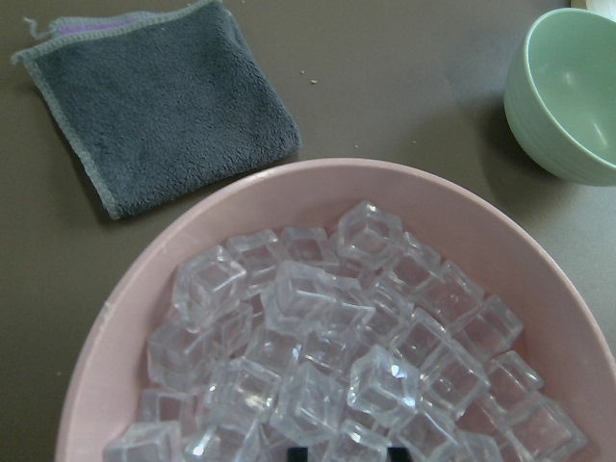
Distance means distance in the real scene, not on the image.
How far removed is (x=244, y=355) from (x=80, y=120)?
0.166m

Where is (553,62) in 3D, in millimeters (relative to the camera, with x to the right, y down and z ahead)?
(186, -127, 337)

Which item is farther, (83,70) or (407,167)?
(83,70)

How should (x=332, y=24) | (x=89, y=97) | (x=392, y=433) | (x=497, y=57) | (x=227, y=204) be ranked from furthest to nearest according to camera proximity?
(x=497, y=57) > (x=332, y=24) > (x=89, y=97) > (x=392, y=433) > (x=227, y=204)

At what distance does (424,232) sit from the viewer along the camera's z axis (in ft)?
0.679

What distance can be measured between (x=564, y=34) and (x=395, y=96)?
0.432 ft

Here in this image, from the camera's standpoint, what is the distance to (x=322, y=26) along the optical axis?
33.1 cm

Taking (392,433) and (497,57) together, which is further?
(497,57)

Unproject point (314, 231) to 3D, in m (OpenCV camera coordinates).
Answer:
(0.002, 0.001, 0.207)

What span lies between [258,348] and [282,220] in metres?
0.056

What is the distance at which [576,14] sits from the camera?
31.6cm

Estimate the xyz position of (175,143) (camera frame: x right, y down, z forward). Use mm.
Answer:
(-78, -50, 258)

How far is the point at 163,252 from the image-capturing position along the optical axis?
0.499ft

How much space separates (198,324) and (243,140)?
12.8 centimetres

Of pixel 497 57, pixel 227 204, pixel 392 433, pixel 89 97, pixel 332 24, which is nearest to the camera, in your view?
pixel 227 204

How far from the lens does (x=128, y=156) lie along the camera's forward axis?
251mm

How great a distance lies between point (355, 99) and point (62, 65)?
186mm

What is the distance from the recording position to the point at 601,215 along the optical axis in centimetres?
33.0

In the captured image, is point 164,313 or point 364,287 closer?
point 164,313

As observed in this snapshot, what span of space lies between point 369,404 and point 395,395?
12 mm

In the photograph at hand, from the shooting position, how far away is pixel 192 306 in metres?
0.179

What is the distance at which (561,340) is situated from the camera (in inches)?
7.46

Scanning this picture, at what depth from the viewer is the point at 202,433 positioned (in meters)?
0.170
